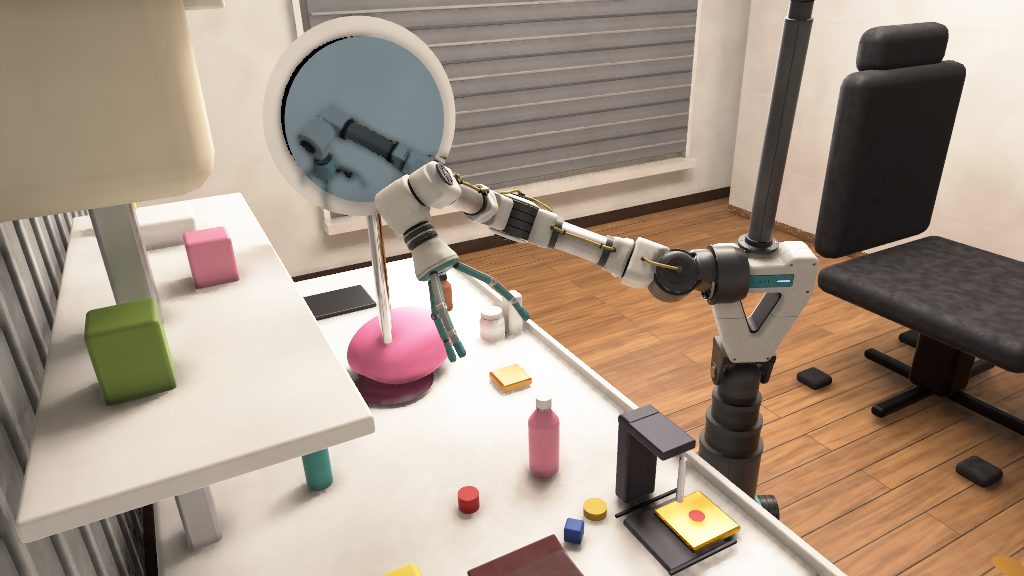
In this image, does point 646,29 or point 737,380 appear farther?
point 646,29

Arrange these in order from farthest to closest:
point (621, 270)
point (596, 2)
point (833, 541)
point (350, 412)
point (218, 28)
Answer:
point (596, 2), point (218, 28), point (833, 541), point (621, 270), point (350, 412)

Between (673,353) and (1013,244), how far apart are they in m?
1.935

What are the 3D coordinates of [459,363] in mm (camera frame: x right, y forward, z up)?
(-149, 1934, -215)

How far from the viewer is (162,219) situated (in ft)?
4.818

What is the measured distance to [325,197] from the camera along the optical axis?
60.86 inches

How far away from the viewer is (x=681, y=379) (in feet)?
10.608

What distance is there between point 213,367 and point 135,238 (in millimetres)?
255

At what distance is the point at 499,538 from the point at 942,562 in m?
1.718

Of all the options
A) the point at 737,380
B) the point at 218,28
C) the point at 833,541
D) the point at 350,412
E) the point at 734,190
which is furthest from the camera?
the point at 734,190

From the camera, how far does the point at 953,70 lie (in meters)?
2.886

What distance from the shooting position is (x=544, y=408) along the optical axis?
142.8 centimetres

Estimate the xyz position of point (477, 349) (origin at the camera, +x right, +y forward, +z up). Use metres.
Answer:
(-0.102, 2.003, -0.181)

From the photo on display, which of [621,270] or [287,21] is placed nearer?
[621,270]

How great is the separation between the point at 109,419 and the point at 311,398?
26.1 centimetres

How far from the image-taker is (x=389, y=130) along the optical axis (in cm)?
153.4

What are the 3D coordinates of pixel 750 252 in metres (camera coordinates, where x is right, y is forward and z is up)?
(0.537, 1.532, 0.080)

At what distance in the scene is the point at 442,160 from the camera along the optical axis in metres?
1.648

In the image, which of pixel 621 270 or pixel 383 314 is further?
pixel 383 314

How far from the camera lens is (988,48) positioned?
11.536ft

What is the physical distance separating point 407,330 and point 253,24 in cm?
263.6

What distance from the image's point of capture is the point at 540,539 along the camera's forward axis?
124.9cm

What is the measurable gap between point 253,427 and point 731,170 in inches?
213.44
